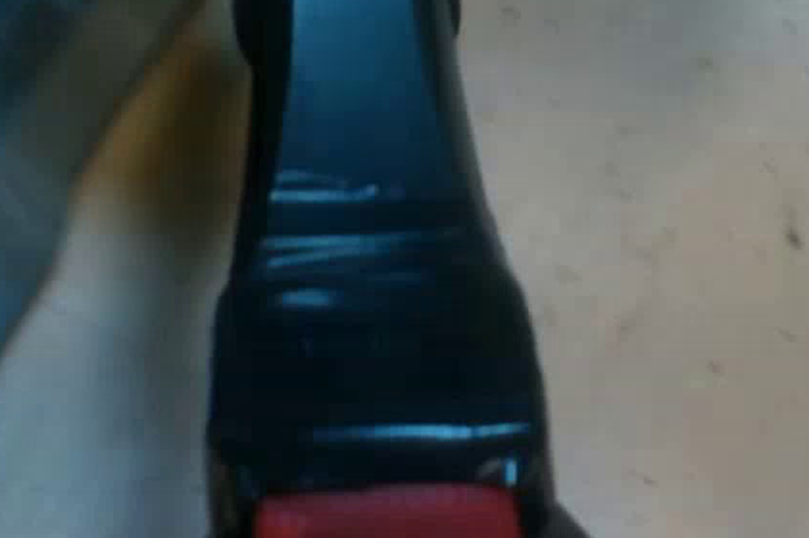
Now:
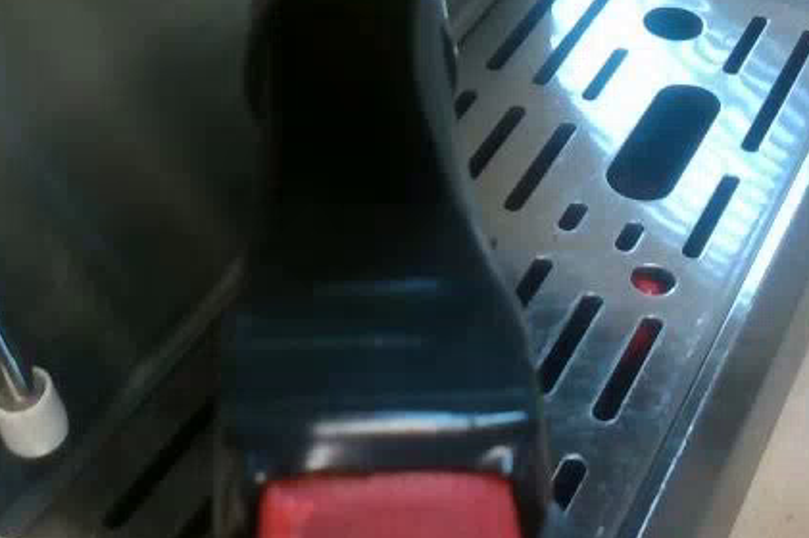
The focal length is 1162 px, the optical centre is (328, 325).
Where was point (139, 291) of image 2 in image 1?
out of view
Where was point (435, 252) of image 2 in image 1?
moved
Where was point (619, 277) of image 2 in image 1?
out of view
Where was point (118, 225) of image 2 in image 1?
out of view
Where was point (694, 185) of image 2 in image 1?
out of view
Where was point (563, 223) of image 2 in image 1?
out of view
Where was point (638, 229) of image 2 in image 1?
out of view
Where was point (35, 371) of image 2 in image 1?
out of view
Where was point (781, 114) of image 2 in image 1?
out of view
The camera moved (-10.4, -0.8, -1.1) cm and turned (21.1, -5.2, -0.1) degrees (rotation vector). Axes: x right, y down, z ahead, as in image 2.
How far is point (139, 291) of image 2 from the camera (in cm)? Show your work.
Same point in image 1: out of view, so can't triangulate
Depth by eye ≈ 26.4 cm
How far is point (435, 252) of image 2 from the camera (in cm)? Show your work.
Same point in image 1: it moved, so can't triangulate
Depth by eye ≈ 10.3 cm
